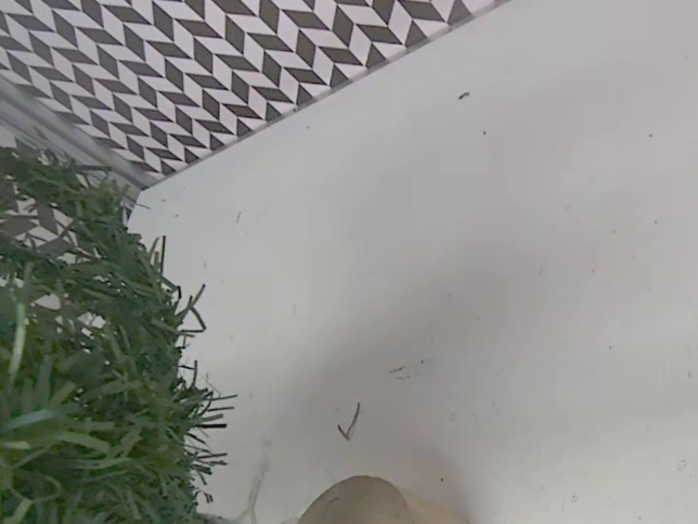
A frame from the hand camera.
(1) Please verify whether the lens is less than 1.4 m from the spot at pixel (387, 125).
Solution: yes
(2) the depth at the spot at pixel (345, 200)? I need it in m.
Solution: 0.563 m
(3) Is the spot at pixel (204, 33) less than 1 m from the camera?
Solution: yes
(4) How far does the spot at pixel (233, 214) lie from the point of view of this shot? I need it in m.
Solution: 0.683 m
(5) What is the true 3D distance from the spot at pixel (233, 214) to the spot at pixel (434, 154)? I need it in m.
Solution: 0.233 m
(6) Is the spot at pixel (452, 96) or the spot at pixel (518, 212) the nearer one?
Solution: the spot at pixel (518, 212)
(7) If you stretched a string from the spot at pixel (204, 33) straight to the spot at pixel (518, 212), how long would it be? I need it in m.
Solution: 0.394 m
(8) So how far away from us is the spot at pixel (434, 154) in this picture? I need it in m.
Solution: 0.511 m
